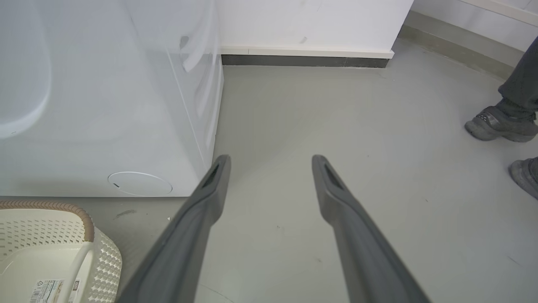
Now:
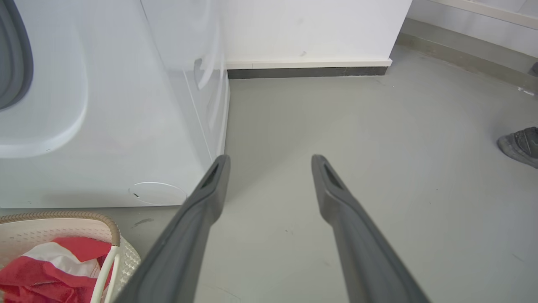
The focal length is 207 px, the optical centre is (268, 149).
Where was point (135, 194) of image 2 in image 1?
[115, 184]
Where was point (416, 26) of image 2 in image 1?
[420, 19]
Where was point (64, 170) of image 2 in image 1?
[34, 156]
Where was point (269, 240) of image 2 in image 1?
[259, 237]
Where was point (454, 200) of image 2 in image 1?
[452, 201]
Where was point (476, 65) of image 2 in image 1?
[478, 63]
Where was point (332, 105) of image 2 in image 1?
[330, 97]
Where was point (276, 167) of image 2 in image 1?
[269, 159]
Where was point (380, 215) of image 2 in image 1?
[375, 214]
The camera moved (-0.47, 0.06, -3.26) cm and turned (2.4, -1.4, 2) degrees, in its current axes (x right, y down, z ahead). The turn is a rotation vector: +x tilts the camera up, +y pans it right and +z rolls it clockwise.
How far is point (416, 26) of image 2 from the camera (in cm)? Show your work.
In image 1: (420, 19)
Lens distortion: too large to triangulate
Depth ~ 119.5 cm
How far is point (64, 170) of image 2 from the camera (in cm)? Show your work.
In image 1: (34, 156)
Lens distortion: too large to triangulate
Depth ~ 36.0 cm
